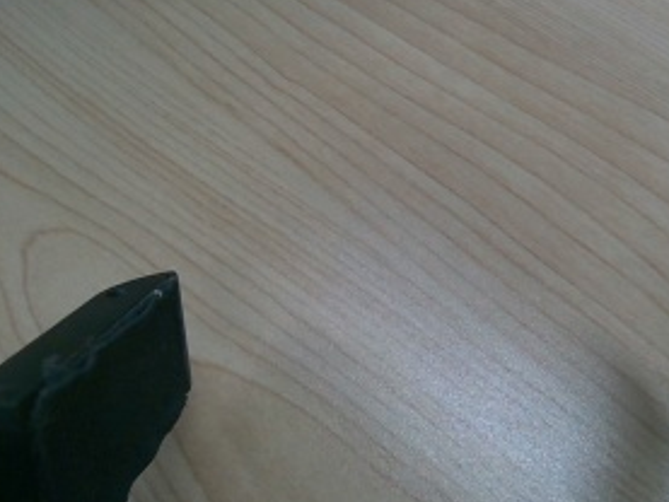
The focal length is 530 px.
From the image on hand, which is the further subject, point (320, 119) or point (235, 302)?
point (320, 119)

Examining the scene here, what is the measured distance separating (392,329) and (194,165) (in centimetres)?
6.8

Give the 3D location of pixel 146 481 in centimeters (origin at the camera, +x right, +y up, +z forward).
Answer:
(-3.5, -4.4, 10.3)

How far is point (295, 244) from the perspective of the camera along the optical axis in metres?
0.126

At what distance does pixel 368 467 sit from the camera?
3.95 inches

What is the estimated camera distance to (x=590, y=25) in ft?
0.514

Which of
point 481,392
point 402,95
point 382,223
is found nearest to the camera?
point 481,392

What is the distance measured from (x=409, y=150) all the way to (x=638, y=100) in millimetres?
68

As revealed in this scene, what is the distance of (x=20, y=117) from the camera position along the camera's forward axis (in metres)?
0.155

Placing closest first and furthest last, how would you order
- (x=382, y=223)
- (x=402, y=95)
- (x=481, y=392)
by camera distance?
(x=481, y=392) < (x=382, y=223) < (x=402, y=95)

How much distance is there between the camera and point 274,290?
0.121 meters

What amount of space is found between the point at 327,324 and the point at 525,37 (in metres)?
0.109

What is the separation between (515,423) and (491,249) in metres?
0.040

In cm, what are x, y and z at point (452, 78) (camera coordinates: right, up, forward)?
(3.4, 5.0, 14.9)

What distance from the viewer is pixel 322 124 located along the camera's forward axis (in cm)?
14.5

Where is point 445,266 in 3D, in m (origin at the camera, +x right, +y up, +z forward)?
(0.026, -0.004, 0.120)

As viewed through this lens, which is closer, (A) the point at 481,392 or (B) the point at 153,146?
(A) the point at 481,392

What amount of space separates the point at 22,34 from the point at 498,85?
0.145m

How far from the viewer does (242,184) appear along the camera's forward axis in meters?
0.136

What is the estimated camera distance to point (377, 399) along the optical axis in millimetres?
107

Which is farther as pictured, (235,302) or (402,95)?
(402,95)

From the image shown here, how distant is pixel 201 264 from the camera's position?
0.414 ft
